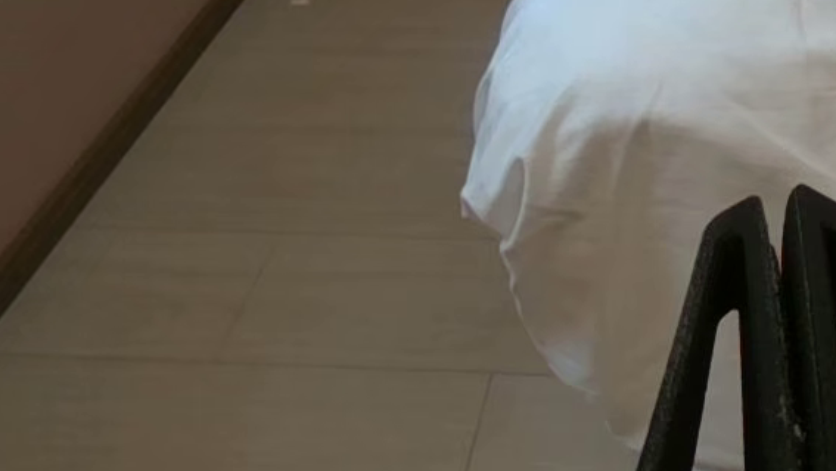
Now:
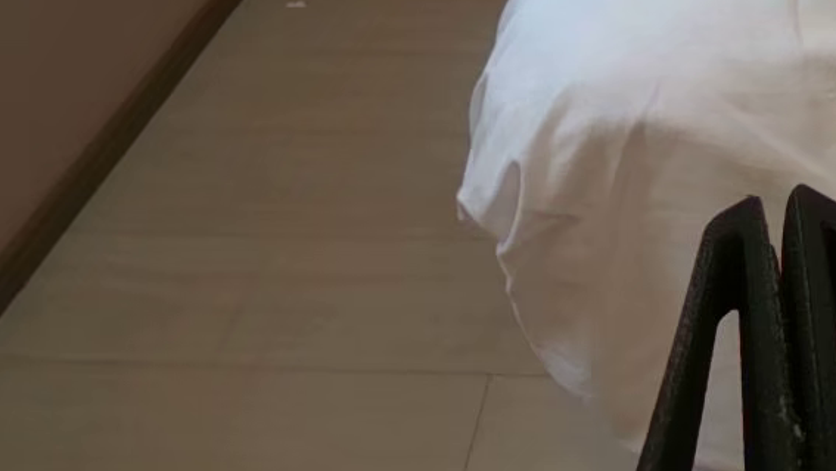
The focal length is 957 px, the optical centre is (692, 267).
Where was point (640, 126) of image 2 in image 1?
[644, 123]
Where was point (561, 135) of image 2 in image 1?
[565, 131]
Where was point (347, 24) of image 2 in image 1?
[350, 22]
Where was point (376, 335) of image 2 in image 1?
[378, 333]
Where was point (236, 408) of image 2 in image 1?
[238, 404]
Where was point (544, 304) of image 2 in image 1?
[547, 301]
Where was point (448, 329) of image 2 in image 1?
[450, 327]
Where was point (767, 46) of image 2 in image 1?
[770, 44]
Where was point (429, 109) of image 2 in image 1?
[432, 108]
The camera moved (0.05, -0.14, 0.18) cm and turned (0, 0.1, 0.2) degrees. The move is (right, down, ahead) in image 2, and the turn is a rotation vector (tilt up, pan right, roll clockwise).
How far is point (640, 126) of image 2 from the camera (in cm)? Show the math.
In image 1: (644, 123)
Lens distortion: small
Corrected for the turn = (644, 123) rotated by (0, -0.1, -0.2) degrees = (642, 123)
Shift in y = 123 − 126 = -3 px, too small to triangulate
Depth ≈ 36.6 cm
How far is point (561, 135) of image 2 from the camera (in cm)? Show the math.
In image 1: (565, 131)
Lens distortion: small
Corrected for the turn = (565, 131) rotated by (0, -0.1, -0.2) degrees = (563, 131)
Shift in y = 131 − 135 = -4 px, too small to triangulate
Depth ≈ 37.1 cm
